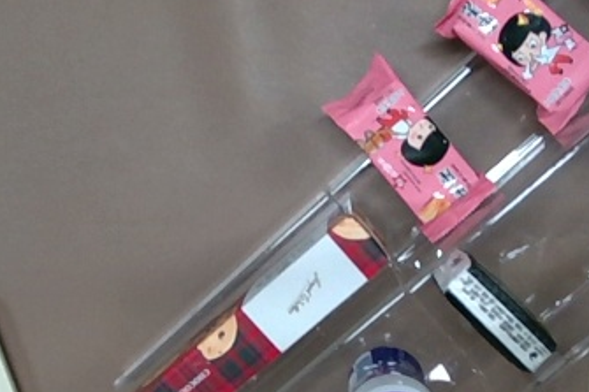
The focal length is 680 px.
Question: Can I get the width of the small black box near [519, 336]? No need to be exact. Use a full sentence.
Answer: The width across the small black box near [519, 336] works out to 1 inch.

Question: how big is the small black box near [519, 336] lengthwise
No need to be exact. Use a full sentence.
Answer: Judging from the image, the small black box near [519, 336] is about 3 inches long.

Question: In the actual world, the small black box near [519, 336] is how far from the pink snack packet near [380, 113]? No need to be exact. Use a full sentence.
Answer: The vector from the small black box near [519, 336] to the pink snack packet near [380, 113] has a length of 7 inches.

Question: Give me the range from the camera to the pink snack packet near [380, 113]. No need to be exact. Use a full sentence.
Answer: From the look of it, the pink snack packet near [380, 113] is 18 inches from the camera.

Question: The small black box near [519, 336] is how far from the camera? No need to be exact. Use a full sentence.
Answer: The small black box near [519, 336] appears at a camera distance of 16 inches.

